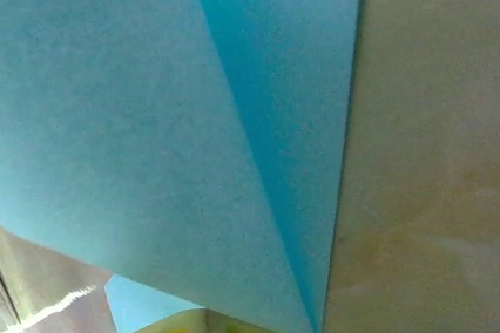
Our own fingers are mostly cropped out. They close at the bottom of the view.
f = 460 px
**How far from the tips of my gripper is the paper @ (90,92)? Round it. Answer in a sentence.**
The gap between the jaw tips and the paper @ (90,92) is about 6 centimetres.

